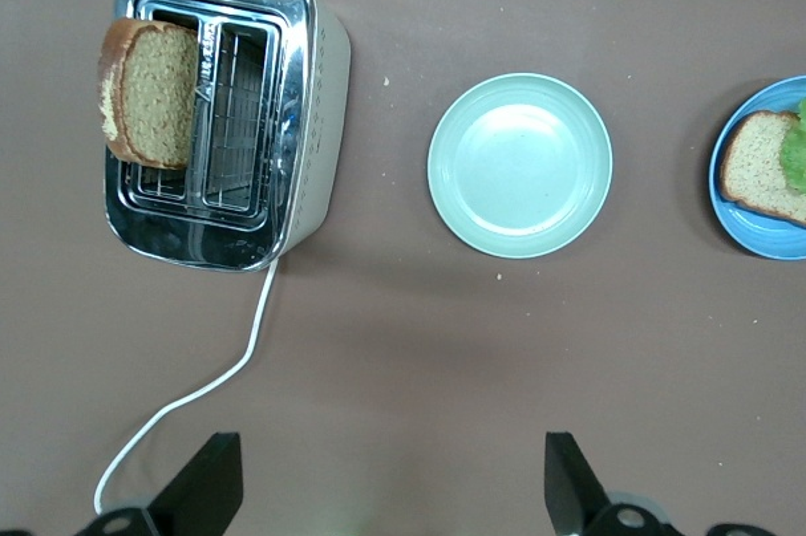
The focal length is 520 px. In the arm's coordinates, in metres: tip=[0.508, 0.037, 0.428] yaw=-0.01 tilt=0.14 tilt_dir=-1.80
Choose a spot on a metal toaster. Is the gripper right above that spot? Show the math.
Metal toaster: pixel (251, 195)
Spot straight below the gripper: (431, 215)
Error right in the image ~ -0.137 m
Error up in the image ~ 0.049 m
Image right, in the arm's axes = (cos(yaw), sin(yaw)) = (cos(-0.01), sin(-0.01)) = (1.000, -0.010)
Image up, in the arm's axes = (-sin(yaw), cos(yaw)) = (0.010, 1.000)
Move = error right * image right + error up * image up = -0.137 * (1.000, -0.010) + 0.049 * (0.010, 1.000) = (-0.137, 0.050) m
Target = tip + move = (0.508, 0.037) + (-0.137, 0.050) = (0.371, 0.087) m
Length of the move = sqrt((-0.137)**2 + 0.050**2) = 0.146 m
Lined up (within 0.02 m)? 0.146 >= 0.02, so no
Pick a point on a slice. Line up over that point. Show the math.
Slice: pixel (148, 60)
Spot straight below the gripper: (431, 215)
Error right in the image ~ -0.194 m
Error up in the image ~ 0.150 m
Image right, in the arm's axes = (cos(yaw), sin(yaw)) = (cos(-0.01), sin(-0.01)) = (1.000, -0.010)
Image up, in the arm's axes = (-sin(yaw), cos(yaw)) = (0.010, 1.000)
Move = error right * image right + error up * image up = -0.194 * (1.000, -0.010) + 0.150 * (0.010, 1.000) = (-0.193, 0.152) m
Target = tip + move = (0.508, 0.037) + (-0.193, 0.152) = (0.315, 0.189) m
Length of the move = sqrt((-0.193)**2 + 0.152**2) = 0.246 m
Lined up before moving (within 0.02 m)? 0.246 >= 0.02, so no
